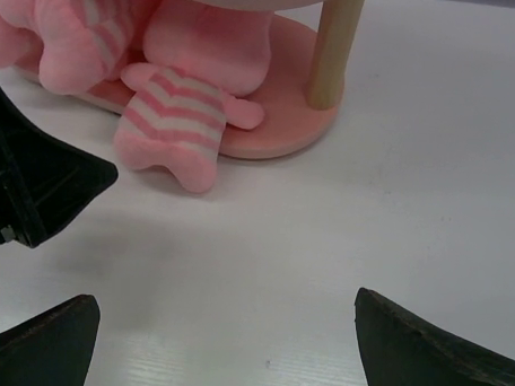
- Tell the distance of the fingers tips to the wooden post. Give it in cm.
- Around 27.7 cm to the wooden post.
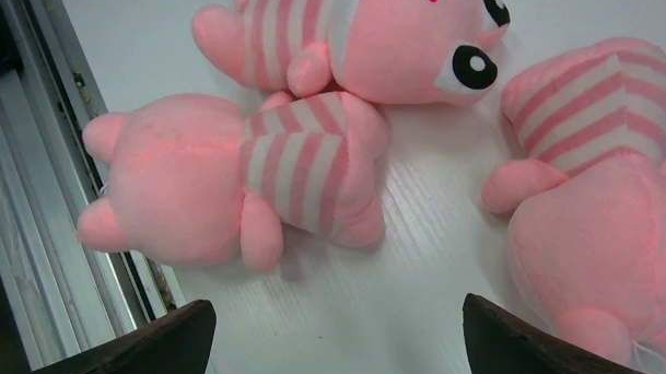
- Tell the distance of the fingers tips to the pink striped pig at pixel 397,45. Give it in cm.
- Around 16.7 cm to the pink striped pig at pixel 397,45.
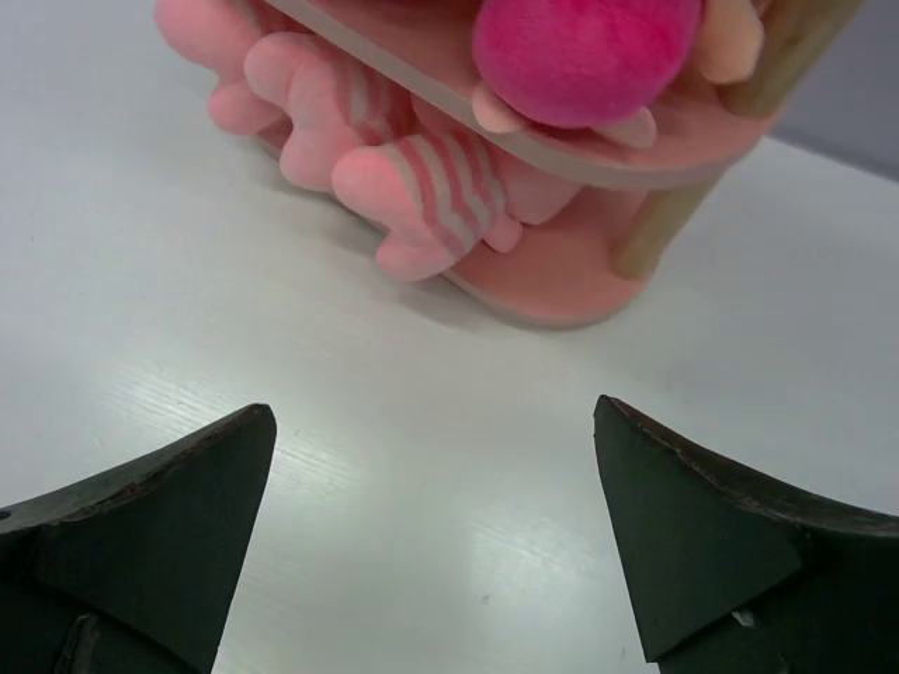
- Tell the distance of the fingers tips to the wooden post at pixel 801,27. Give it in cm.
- Around 20.6 cm to the wooden post at pixel 801,27.
